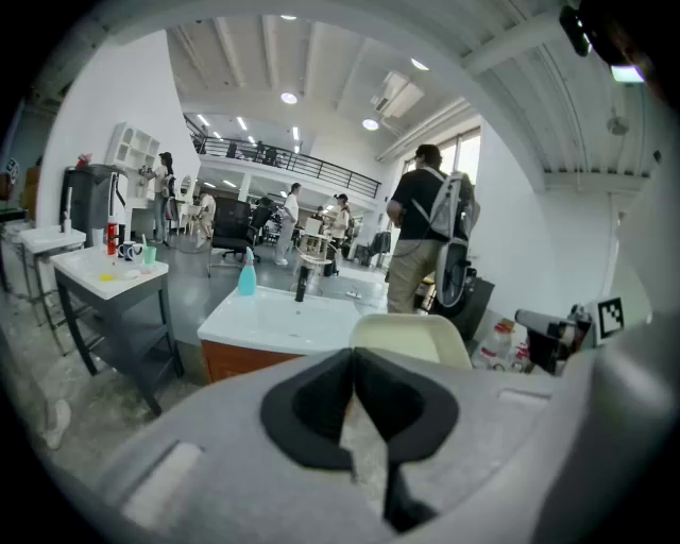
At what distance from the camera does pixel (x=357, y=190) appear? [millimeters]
6058
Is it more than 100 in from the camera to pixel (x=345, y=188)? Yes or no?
Yes
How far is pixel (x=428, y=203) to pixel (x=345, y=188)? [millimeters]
5429
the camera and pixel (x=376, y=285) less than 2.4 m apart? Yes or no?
No
